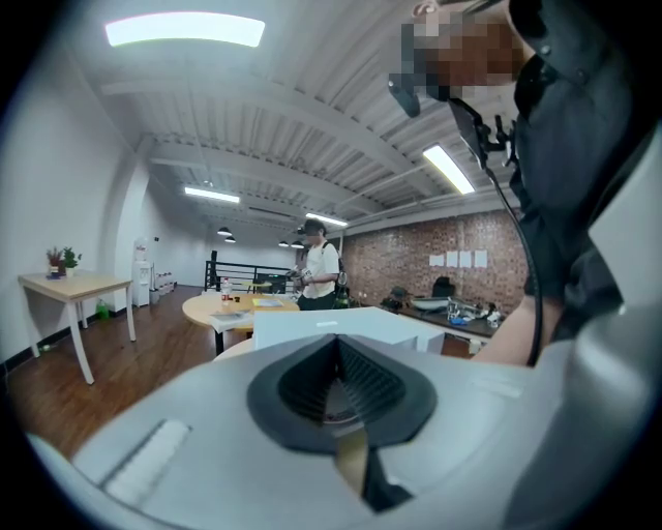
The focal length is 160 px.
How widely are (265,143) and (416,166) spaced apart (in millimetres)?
2495

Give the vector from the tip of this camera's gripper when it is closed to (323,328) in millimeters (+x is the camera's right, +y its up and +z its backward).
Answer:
(-30, -118, -260)

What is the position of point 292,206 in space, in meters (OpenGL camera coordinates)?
(-1.237, 1.669, -4.656)

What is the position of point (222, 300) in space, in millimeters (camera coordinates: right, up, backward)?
(-940, -352, -1170)

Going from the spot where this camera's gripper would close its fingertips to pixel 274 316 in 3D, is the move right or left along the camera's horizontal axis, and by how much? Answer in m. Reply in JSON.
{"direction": "left", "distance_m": 0.172}

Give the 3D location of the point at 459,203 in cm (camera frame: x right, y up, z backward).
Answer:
(252.3, 112.0, -249.0)

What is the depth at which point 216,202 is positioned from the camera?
4081mm

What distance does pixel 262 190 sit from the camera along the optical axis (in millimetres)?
3734

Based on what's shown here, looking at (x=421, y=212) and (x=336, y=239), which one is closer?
(x=421, y=212)

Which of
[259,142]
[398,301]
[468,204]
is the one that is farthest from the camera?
[398,301]

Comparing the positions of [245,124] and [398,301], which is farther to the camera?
[398,301]

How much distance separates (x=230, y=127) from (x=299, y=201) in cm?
278.4

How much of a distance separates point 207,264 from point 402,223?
5.396m

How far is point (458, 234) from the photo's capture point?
254.1cm

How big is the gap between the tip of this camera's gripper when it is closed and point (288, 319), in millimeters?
346

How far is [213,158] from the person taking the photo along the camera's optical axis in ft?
6.666

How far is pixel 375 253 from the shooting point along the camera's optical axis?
4362 millimetres

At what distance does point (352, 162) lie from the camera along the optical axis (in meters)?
2.438

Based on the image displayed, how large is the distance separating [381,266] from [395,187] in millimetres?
2040

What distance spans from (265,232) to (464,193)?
539.5cm

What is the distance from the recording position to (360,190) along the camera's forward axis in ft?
11.393

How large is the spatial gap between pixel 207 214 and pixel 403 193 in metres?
5.726

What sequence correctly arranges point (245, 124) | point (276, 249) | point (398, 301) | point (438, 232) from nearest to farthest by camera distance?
1. point (245, 124)
2. point (438, 232)
3. point (398, 301)
4. point (276, 249)

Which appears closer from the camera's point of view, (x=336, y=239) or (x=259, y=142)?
(x=259, y=142)

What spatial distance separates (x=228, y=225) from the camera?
461.6 centimetres

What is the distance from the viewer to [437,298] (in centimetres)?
162.1

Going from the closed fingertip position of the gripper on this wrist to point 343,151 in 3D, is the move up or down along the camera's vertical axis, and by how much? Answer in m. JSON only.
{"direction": "up", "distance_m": 1.773}
